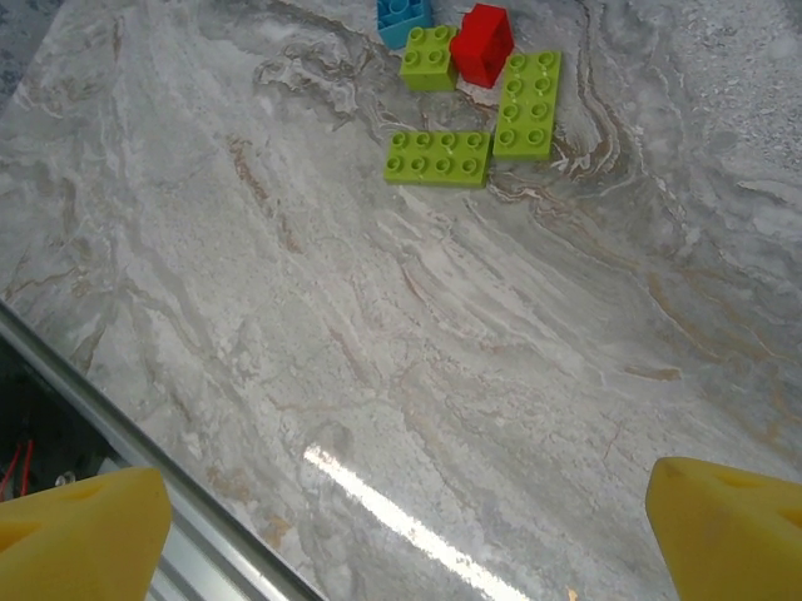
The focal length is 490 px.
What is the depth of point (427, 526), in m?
0.262
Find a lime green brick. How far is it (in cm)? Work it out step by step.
Pixel: (427, 68)
Edges: (428, 29), (428, 90)
Apparent size = 90 − 29 = 61 px
Real size ≈ 3.7 cm
Distance = focal length × real size ÷ apparent size = 490 × 3.7 ÷ 61 = 29.7 cm
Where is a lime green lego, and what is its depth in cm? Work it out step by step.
Pixel: (524, 125)
Edges: (500, 101), (555, 108)
Apparent size = √((555 − 500)² + (108 − 101)²) = 55 px
Real size ≈ 3.2 cm
Distance = focal length × real size ÷ apparent size = 490 × 3.2 ÷ 55 = 28.5 cm
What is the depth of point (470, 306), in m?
0.278
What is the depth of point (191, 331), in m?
0.350
